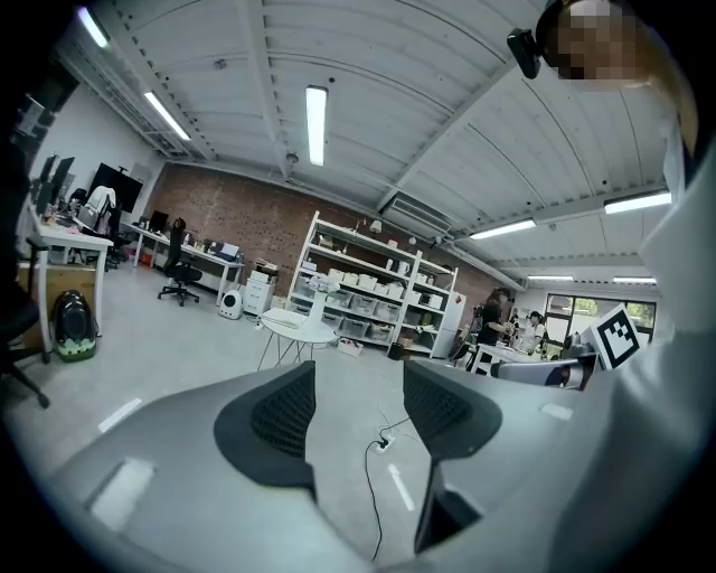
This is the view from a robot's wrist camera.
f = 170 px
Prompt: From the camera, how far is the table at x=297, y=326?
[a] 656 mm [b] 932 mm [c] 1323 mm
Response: [b] 932 mm

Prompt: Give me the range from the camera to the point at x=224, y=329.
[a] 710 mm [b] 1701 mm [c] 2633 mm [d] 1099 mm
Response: [b] 1701 mm

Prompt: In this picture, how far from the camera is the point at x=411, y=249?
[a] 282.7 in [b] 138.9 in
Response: [b] 138.9 in

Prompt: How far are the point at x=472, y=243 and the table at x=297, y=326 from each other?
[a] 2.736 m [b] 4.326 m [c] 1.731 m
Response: [b] 4.326 m

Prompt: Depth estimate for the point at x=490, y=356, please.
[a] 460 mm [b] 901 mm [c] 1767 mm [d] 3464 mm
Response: [c] 1767 mm

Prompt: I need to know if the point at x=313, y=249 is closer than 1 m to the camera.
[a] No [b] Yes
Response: [a] No

